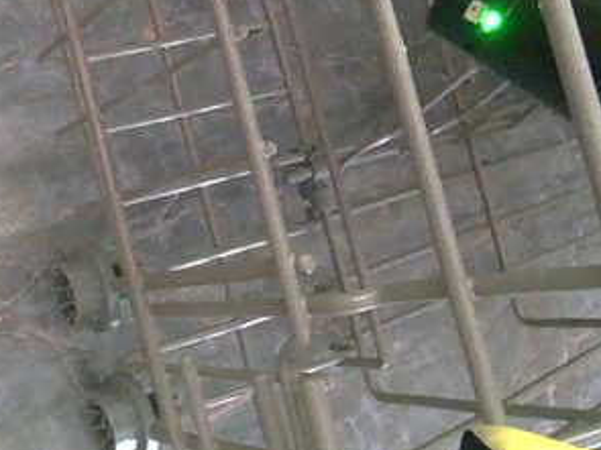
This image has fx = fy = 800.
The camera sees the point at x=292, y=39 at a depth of 41.0 cm.
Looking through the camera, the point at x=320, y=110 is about 40.5 cm away.
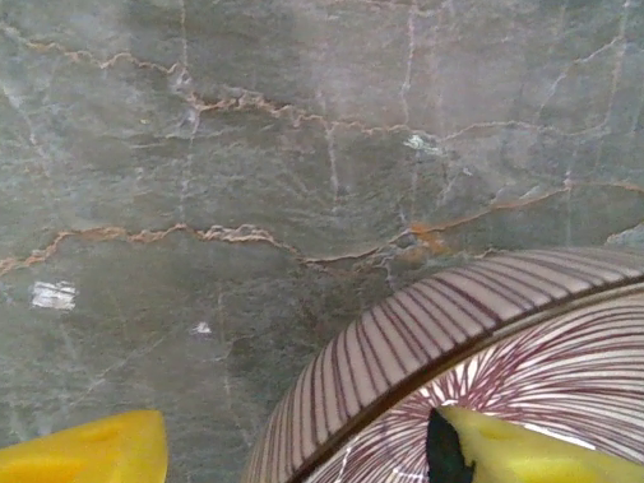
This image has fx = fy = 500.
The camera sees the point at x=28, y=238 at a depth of 9.7 cm.
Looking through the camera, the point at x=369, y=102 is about 10.2 cm away.
